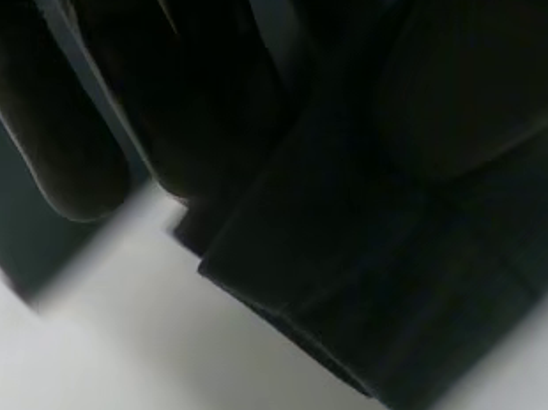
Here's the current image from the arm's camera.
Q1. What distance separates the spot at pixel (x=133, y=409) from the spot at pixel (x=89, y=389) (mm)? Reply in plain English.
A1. Approximately 20 mm.

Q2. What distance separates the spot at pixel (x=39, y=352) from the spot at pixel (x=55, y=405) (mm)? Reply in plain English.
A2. Approximately 23 mm.

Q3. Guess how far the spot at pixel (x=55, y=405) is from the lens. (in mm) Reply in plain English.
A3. Somewhere near 239 mm.

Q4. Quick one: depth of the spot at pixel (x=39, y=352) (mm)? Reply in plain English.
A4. 252 mm.

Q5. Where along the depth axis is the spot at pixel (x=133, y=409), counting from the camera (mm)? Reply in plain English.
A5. Its depth is about 229 mm.

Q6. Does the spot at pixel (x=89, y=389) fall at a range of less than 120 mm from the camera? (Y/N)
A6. N

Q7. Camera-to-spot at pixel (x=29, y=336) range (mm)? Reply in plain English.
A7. 258 mm from the camera.

